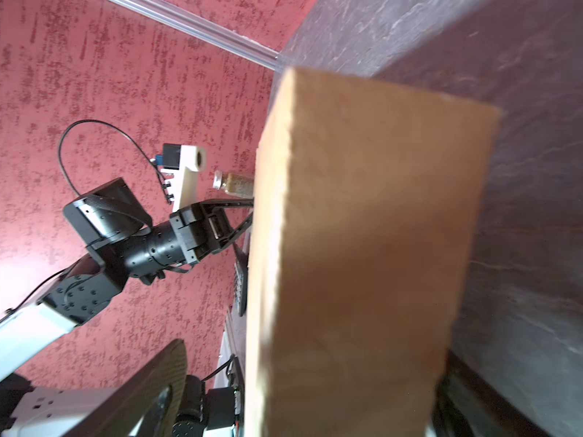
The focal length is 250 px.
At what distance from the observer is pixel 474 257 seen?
14.2cm

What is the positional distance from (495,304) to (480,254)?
0.026 metres

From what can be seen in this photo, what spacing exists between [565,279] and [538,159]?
5.5 cm

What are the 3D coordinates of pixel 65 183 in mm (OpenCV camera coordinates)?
(-551, -81, 617)

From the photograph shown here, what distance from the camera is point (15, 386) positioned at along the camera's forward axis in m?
0.367

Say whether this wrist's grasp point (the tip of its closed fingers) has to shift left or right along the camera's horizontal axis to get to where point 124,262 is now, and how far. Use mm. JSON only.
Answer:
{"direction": "left", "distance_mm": 225}

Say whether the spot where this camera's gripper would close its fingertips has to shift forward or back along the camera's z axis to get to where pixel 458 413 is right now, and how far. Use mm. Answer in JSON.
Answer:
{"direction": "back", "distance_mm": 18}

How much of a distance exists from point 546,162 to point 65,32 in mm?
875

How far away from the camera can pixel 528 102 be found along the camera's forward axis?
12.6 cm

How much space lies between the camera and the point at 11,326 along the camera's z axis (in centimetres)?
31.6

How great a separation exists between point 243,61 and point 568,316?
2.665 feet

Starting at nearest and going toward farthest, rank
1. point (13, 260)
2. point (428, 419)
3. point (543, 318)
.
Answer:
point (428, 419) → point (543, 318) → point (13, 260)

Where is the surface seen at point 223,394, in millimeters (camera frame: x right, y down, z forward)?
(-129, 314, 482)

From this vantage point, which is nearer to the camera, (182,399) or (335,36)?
(335,36)

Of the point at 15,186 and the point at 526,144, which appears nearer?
the point at 526,144

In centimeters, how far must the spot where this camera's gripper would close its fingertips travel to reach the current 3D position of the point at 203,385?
48.5

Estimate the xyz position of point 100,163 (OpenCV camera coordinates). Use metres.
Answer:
(-0.481, -0.130, 0.633)

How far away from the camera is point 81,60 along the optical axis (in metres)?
0.589

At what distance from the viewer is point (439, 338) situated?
6.6 centimetres

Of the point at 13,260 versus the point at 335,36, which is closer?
the point at 335,36

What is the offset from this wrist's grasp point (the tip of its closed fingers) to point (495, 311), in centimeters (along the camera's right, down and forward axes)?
(10.7, -0.1, 3.4)

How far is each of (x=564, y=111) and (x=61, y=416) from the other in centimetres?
62.5

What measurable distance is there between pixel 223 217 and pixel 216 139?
0.452 m

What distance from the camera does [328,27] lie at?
38.0cm

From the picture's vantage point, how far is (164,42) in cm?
64.0

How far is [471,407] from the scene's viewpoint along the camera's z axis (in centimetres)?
6.7

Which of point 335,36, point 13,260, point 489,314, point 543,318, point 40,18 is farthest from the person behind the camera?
point 13,260
